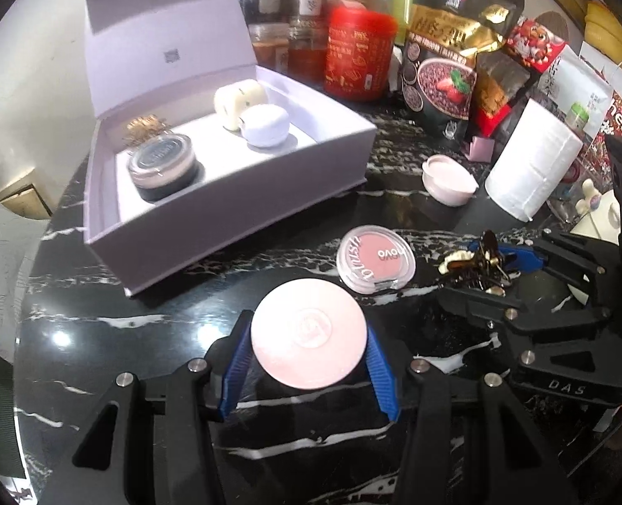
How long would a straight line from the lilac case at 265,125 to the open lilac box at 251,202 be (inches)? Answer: 4.0 in.
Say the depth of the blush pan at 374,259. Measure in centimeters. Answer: 17.0 cm.
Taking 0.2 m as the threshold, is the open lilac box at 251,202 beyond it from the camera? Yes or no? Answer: No.
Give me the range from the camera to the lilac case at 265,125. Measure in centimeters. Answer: 21.8 cm.
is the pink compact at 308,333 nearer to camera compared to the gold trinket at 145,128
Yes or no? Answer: Yes.
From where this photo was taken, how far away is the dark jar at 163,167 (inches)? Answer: 7.0 in.
